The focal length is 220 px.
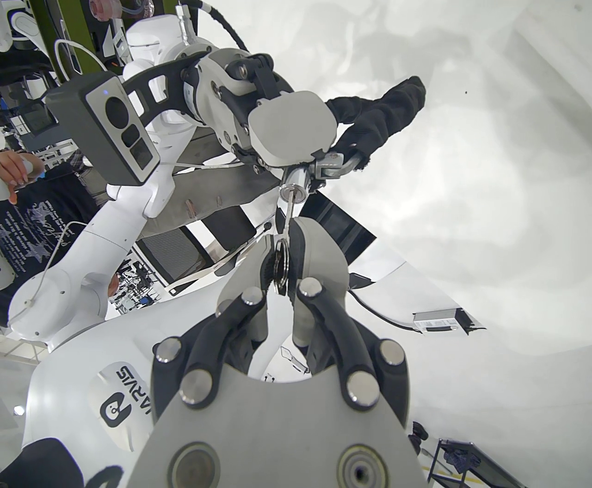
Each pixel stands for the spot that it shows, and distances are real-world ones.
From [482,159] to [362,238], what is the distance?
0.609m

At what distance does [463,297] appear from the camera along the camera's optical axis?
1.385ft

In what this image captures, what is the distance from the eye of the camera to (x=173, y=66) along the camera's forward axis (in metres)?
0.182

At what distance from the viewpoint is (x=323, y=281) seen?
101 mm

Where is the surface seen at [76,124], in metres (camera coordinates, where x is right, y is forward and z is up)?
(-0.122, 0.124, 0.066)

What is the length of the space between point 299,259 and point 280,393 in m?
0.061

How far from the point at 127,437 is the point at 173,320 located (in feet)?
0.508

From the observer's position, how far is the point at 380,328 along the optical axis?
1.662 m

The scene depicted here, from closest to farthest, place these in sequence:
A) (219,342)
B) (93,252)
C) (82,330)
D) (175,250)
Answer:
1. (219,342)
2. (82,330)
3. (93,252)
4. (175,250)

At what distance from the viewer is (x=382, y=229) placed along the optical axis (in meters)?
0.466

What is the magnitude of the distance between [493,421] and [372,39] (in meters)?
2.429

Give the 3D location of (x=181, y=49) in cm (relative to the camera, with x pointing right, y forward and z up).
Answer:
(-9.4, 19.5, 17.3)

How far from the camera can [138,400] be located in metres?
0.251

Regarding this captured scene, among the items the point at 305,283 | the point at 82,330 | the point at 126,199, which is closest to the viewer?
the point at 305,283

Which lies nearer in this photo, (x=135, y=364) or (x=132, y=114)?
(x=132, y=114)

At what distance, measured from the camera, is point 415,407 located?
193.4cm

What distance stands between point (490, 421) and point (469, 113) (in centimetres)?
230.3

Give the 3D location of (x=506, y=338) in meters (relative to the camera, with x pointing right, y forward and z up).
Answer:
(0.453, 0.401, -0.206)

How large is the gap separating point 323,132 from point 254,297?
113mm

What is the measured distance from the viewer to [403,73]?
298 millimetres

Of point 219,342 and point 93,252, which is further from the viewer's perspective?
point 93,252

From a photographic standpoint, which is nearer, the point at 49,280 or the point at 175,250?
the point at 49,280

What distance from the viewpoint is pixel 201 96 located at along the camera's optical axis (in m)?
0.180
